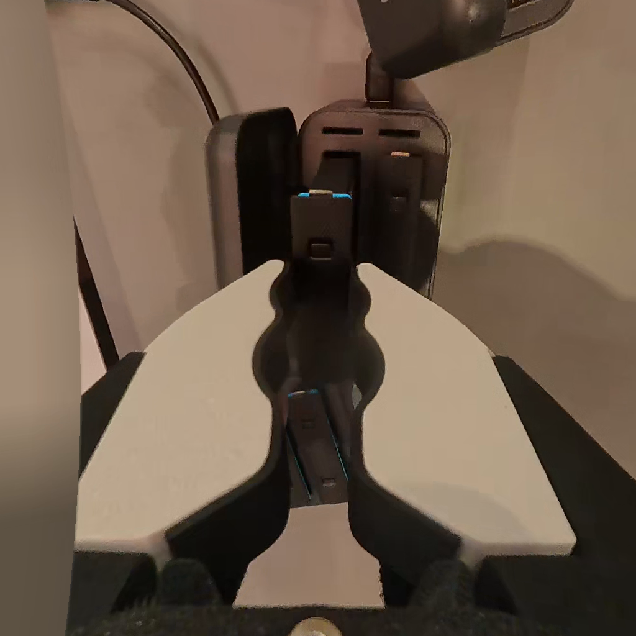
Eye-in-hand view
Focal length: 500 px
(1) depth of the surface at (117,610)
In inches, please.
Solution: 2.3 in.
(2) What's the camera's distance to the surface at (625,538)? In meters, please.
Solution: I'd estimate 0.064 m.
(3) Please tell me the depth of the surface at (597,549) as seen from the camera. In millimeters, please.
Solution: 63 mm.
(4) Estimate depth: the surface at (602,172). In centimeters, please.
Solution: Close to 19.4 cm.
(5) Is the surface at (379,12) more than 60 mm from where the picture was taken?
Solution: yes
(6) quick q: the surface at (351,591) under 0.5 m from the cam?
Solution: yes
